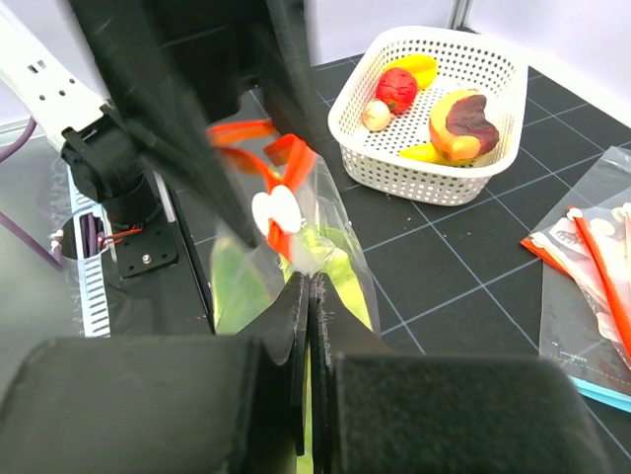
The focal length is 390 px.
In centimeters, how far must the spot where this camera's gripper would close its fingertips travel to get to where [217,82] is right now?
10.9

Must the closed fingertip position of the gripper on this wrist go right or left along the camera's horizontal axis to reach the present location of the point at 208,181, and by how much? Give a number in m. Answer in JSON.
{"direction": "left", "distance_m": 0.040}

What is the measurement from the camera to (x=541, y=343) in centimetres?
39.9

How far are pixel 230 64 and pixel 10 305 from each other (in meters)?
0.44

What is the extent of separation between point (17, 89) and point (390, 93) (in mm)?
469

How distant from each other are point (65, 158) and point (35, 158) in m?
0.25

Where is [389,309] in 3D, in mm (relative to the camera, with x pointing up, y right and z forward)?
(-81, 81, 431)

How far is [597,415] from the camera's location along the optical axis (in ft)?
1.18

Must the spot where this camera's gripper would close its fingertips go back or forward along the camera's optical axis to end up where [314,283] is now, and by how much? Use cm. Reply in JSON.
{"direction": "back", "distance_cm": 2.0}

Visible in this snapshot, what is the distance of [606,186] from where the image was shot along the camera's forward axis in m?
0.53

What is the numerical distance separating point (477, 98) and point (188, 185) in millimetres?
569

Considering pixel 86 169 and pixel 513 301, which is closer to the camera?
pixel 86 169

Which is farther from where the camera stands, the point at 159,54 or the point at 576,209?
the point at 576,209

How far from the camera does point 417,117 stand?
2.069 feet

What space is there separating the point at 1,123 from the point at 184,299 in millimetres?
485

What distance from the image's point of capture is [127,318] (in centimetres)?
42.6

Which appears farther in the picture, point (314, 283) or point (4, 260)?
point (4, 260)

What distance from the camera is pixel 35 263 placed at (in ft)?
1.56

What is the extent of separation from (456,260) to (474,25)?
65.5 cm

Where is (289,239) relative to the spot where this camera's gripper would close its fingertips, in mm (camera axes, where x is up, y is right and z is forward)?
(17, -8, 8)

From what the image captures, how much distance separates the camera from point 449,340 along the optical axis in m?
0.41

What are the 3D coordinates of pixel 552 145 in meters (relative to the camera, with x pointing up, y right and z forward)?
(0.141, 0.365, 0.593)

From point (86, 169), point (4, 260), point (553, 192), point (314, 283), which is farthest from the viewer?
point (553, 192)

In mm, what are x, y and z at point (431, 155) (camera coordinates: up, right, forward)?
(111, 158, 532)

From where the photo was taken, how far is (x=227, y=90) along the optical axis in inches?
7.60

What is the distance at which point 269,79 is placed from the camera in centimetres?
17.5

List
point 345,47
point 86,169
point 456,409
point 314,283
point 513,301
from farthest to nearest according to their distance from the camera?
point 345,47 > point 513,301 > point 86,169 > point 314,283 > point 456,409
